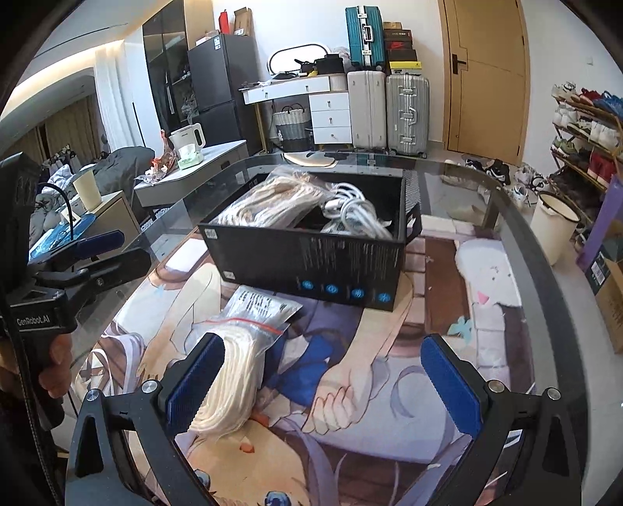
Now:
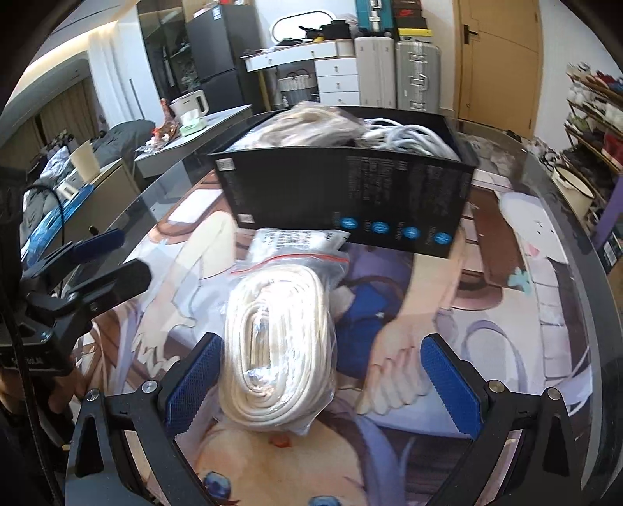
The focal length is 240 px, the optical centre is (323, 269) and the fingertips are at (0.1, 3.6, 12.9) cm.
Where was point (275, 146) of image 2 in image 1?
[247, 225]
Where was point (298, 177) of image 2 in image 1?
[266, 249]
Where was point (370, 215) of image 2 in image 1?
[323, 280]
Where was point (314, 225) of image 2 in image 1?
[282, 284]
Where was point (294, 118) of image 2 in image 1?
[267, 190]
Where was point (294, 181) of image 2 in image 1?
[263, 252]
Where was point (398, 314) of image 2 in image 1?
[342, 360]
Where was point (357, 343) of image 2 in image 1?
[307, 380]
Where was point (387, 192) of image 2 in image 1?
[333, 263]
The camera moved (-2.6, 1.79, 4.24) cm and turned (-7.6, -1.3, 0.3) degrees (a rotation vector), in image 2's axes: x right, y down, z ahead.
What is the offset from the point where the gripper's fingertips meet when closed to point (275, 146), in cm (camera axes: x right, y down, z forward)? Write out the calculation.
In image 1: (247, 225)
Lens distortion: too large to triangulate
Depth by eye ≈ 13.0 cm
Right of the camera ≈ -2.9 cm
Down from the camera ≈ -7.5 cm
From the fingertips = (right, down, depth) - fingertips = (-2.9, -7.5, 13.0) - (0.1, 3.6, 12.9) = (-3.0, -11.1, 0.1) cm
Between the fingers? no
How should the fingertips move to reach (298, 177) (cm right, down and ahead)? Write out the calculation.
In image 1: (266, 249)
Lens distortion: too large to triangulate
Depth by eye ≈ 14.2 cm
Right of the camera ≈ -1.5 cm
Down from the camera ≈ -5.8 cm
From the fingertips = (right, down, depth) - fingertips = (-1.5, -5.8, 14.2) - (0.1, 3.6, 12.9) = (-1.6, -9.4, 1.3) cm
Between the fingers? no
